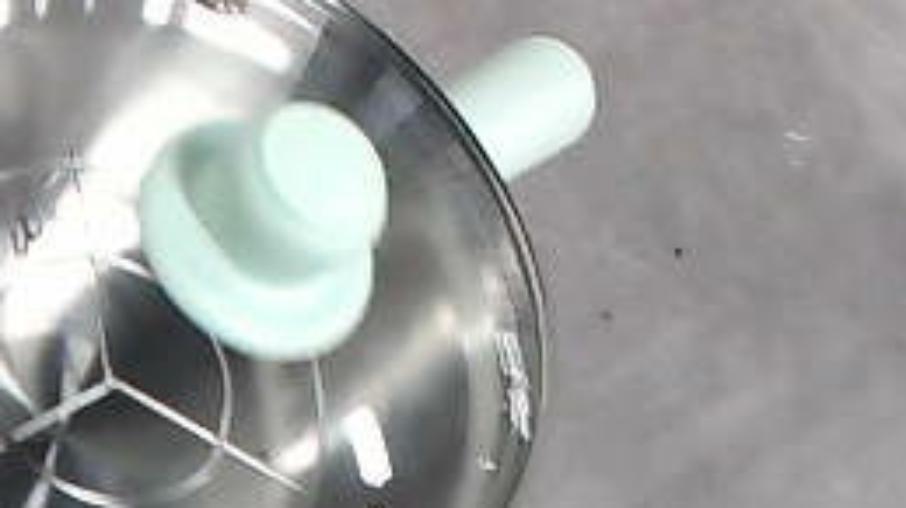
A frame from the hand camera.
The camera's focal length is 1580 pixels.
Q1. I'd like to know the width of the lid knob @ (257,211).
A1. 4.4 centimetres

